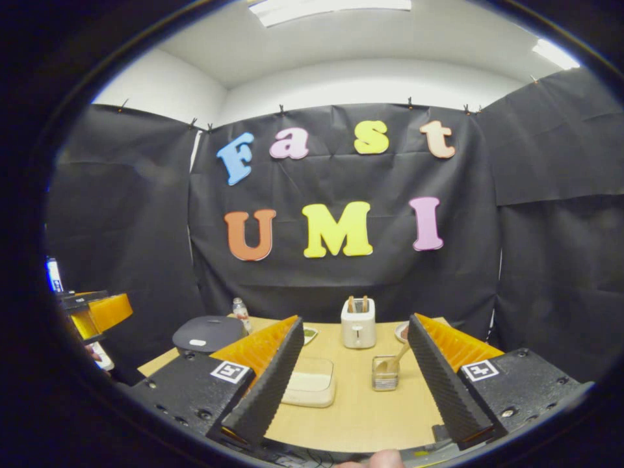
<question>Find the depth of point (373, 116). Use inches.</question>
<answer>43.9 inches from the camera.</answer>
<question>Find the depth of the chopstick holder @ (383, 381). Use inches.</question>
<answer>15.9 inches from the camera.</answer>
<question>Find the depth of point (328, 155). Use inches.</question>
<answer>44.6 inches from the camera.</answer>
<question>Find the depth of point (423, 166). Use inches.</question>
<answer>40.2 inches from the camera.</answer>
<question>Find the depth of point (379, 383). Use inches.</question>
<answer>16.0 inches from the camera.</answer>
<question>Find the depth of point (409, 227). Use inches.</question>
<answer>40.1 inches from the camera.</answer>
